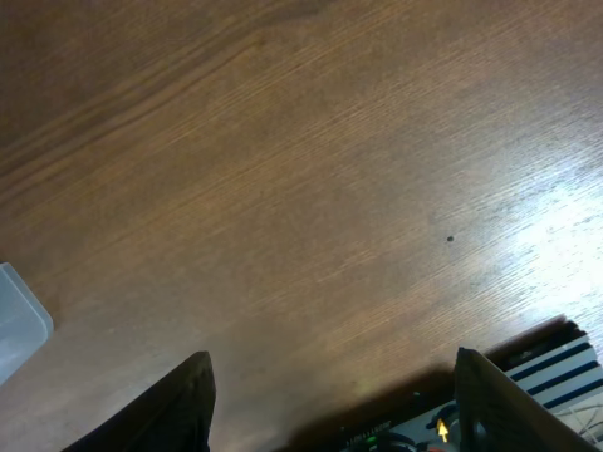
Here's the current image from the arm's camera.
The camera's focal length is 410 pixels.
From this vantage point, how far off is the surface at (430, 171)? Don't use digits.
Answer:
Twelve inches.
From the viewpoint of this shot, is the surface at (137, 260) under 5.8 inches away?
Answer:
No.
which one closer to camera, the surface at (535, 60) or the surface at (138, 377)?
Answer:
The surface at (535, 60).
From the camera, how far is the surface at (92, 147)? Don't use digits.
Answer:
Thirteen inches.
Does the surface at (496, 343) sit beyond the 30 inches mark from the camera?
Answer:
No.
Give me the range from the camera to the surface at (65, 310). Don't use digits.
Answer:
Fourteen inches.
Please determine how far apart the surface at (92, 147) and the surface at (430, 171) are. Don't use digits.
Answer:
Ten inches.
